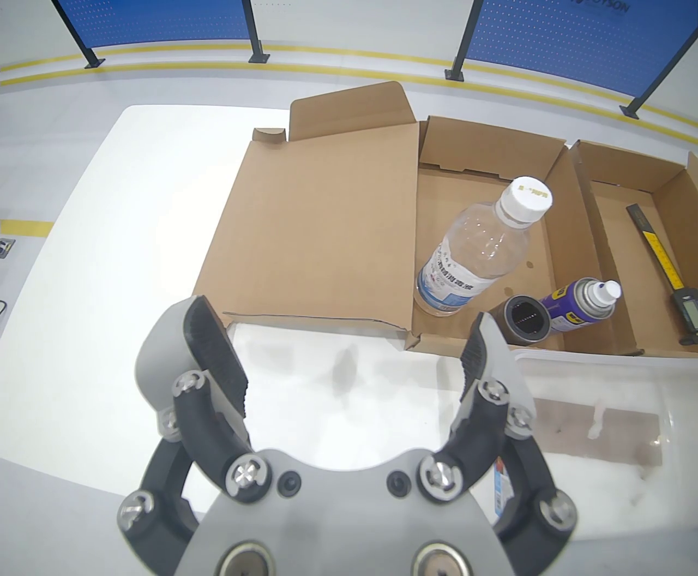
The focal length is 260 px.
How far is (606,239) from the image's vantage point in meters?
0.299

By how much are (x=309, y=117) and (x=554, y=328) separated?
431 mm

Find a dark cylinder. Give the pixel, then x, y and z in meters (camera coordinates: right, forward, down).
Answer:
(524, 321), at (0.194, 0.272, 0.025)

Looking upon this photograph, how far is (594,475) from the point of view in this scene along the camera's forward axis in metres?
0.264

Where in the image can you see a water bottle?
(480,251)

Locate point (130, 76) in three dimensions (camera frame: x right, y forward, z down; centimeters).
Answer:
(-160.6, 179.5, -167.7)

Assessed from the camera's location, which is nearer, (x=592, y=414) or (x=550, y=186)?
(x=592, y=414)

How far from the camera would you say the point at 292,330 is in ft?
1.048

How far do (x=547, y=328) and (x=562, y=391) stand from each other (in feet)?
0.353

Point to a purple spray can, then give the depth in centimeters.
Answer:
(578, 305), 23.9 centimeters

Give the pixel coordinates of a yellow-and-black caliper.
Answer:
(663,252)

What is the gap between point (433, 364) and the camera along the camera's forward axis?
0.309 m

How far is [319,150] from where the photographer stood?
1.277 ft

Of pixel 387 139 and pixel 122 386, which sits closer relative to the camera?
pixel 122 386

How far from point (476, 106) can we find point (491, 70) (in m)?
0.470

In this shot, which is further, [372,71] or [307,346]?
[372,71]

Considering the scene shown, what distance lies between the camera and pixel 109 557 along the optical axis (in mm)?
232

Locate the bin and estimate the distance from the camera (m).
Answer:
(599,381), 0.301 m

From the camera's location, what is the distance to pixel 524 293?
13.40 inches

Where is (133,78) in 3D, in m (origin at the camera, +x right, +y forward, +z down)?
(-1.565, 1.783, -1.643)

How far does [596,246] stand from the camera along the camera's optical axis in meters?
0.301

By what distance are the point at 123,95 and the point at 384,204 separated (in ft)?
8.216
